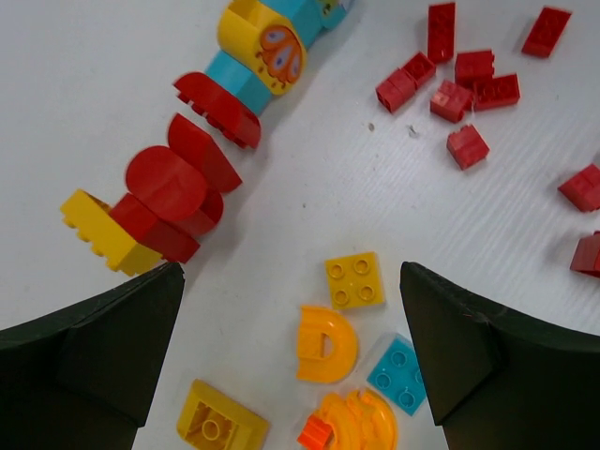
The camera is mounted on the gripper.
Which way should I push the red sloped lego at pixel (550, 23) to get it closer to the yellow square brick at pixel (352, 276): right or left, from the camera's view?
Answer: left
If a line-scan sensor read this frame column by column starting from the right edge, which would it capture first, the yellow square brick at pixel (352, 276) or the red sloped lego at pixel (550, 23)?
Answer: the red sloped lego
